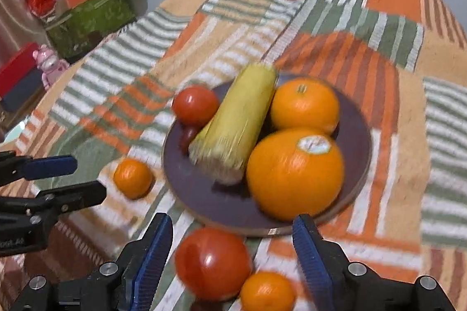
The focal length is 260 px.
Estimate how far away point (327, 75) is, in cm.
28.0
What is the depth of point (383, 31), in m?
0.305
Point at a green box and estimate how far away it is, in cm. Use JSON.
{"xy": [90, 21], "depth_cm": 113.0}
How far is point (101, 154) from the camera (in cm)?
26.9
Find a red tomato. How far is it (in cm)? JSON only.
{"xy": [195, 104], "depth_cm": 23.3}
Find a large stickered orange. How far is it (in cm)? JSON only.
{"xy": [295, 173], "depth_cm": 14.9}
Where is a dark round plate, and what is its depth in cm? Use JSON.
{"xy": [356, 140], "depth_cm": 20.2}
